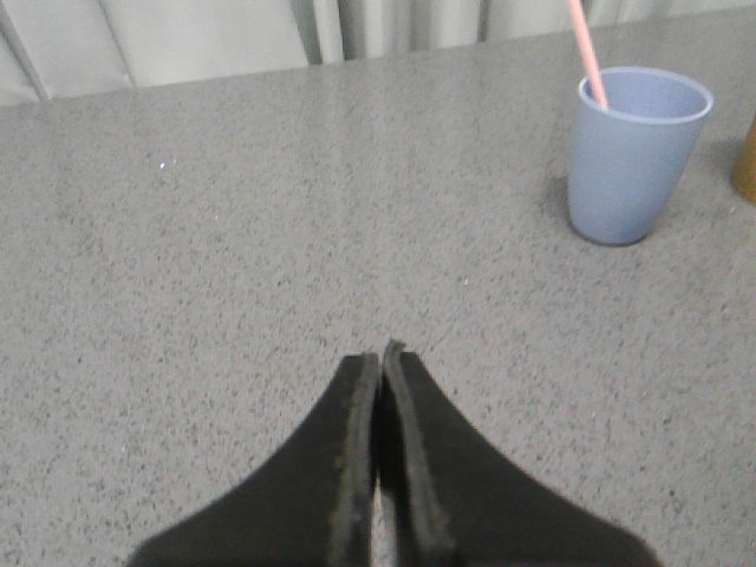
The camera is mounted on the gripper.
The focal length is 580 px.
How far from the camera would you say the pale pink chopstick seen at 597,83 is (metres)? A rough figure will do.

About 0.38 metres from the camera.

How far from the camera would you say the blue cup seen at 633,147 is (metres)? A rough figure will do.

About 0.35 metres from the camera.

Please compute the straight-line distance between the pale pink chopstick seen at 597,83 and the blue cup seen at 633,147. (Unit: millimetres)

roughly 57 millimetres

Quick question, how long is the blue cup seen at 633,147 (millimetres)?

It's 118 millimetres long.

